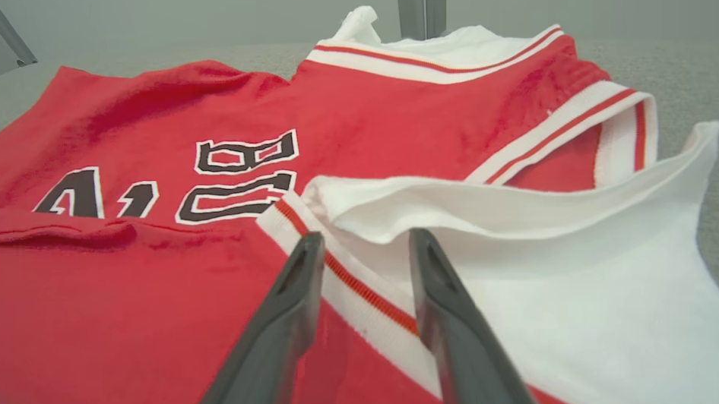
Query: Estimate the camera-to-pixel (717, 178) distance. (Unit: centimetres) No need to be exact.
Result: 15 cm
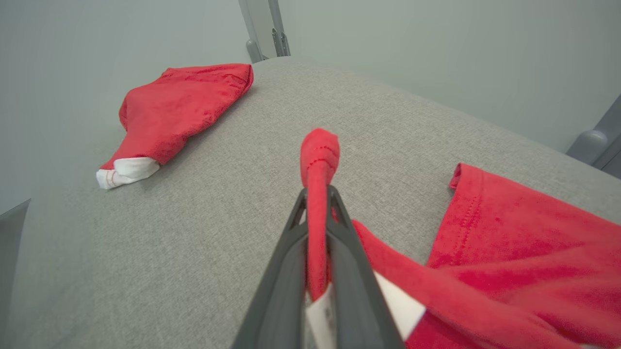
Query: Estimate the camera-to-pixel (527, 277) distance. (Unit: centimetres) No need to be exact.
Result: 12 cm
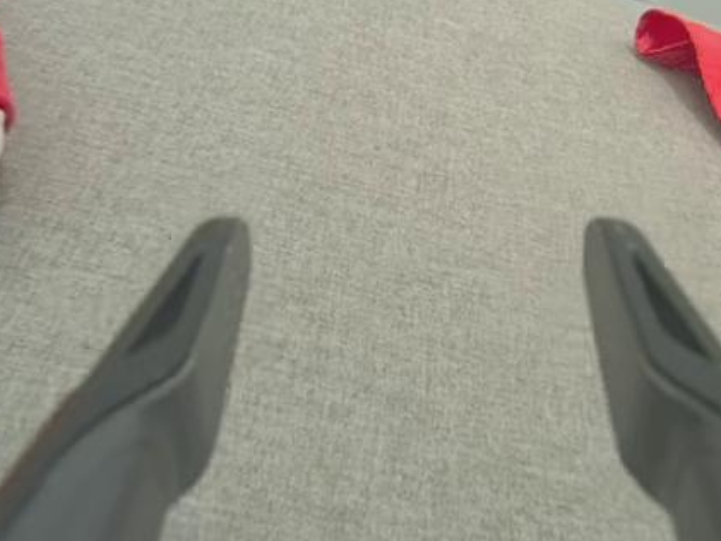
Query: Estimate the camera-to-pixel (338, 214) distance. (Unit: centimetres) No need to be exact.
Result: 24 cm
